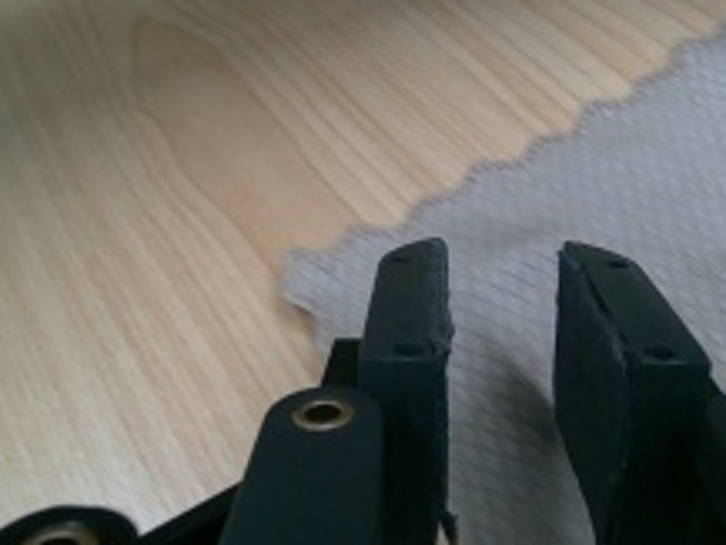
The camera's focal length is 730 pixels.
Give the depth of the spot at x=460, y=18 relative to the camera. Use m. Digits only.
0.172
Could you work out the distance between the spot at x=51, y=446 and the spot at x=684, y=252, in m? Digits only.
0.114
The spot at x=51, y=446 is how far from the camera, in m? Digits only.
0.127
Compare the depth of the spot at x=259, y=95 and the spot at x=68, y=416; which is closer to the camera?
spot at x=68, y=416
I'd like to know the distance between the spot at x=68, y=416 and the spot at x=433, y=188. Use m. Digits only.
0.077
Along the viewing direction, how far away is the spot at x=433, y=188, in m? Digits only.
0.144
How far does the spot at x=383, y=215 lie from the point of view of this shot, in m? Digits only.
0.143
